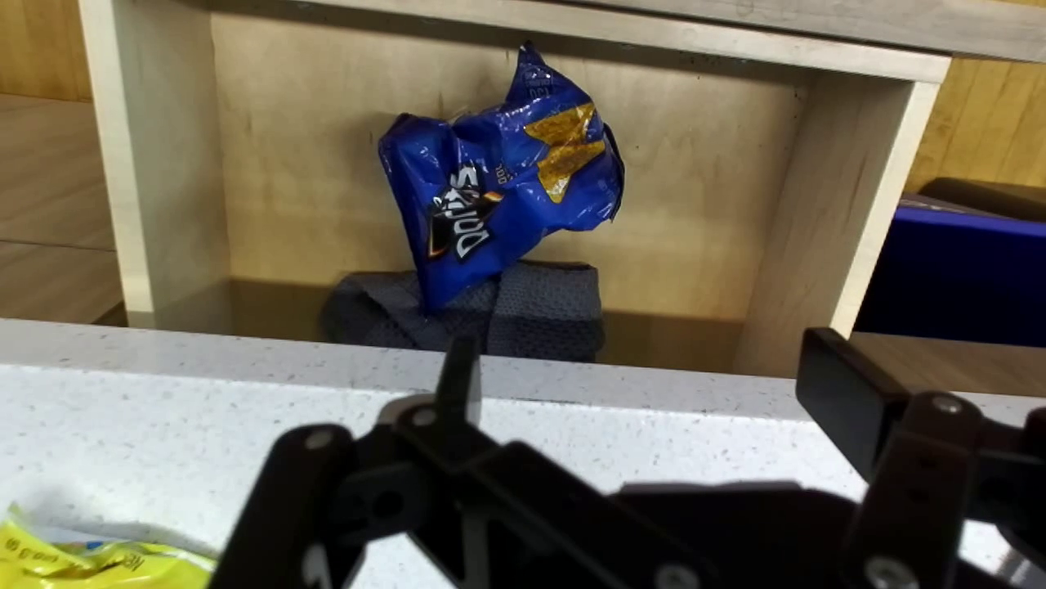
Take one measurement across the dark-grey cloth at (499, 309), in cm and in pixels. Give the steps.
True span ≈ 16.7 cm
Edges: (327, 301), (600, 314)
Apparent span = sqrt((600 - 327)^2 + (314 - 301)^2) = 273 px
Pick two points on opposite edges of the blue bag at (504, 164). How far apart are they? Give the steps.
True span ≈ 11.5 cm
Edges: (403, 218), (598, 115)
Apparent span = sqrt((598 - 403)^2 + (218 - 115)^2) = 221 px
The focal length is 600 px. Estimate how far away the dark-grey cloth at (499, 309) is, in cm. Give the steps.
Distance from the camera = focal length * true span / apparent span = 600 * 16.7 / 273 = 36.7 cm
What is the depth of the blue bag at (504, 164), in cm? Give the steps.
Distance from the camera = focal length * true span / apparent span = 600 * 11.5 / 221 = 31.2 cm
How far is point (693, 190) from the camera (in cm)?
37.1
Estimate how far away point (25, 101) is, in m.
0.830
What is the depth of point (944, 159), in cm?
105.4
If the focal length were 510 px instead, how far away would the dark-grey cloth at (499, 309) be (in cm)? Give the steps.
Distance from the camera = focal length * true span / apparent span = 510 * 16.7 / 273 = 31.2 cm
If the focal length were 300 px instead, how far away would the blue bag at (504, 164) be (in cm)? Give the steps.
Distance from the camera = focal length * true span / apparent span = 300 * 11.5 / 221 = 15.6 cm
